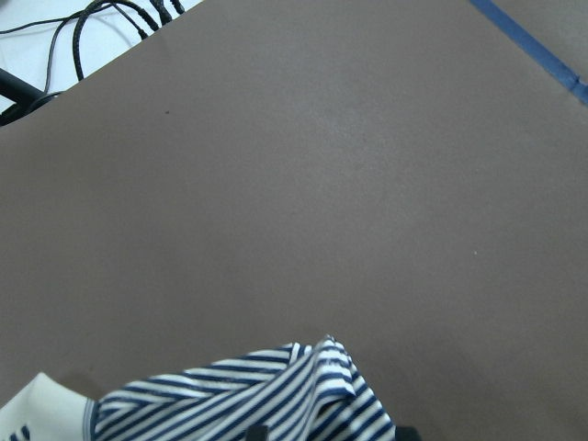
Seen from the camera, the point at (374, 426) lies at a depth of 186 mm.
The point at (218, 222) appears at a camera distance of 265 mm.
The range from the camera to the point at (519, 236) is 221 mm.
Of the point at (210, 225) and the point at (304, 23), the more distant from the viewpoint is the point at (304, 23).
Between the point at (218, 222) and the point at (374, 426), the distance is 145 mm.
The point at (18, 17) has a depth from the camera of 569 mm.
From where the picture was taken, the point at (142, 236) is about 274 mm away.
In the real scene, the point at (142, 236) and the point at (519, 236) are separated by 221 mm, point to point.
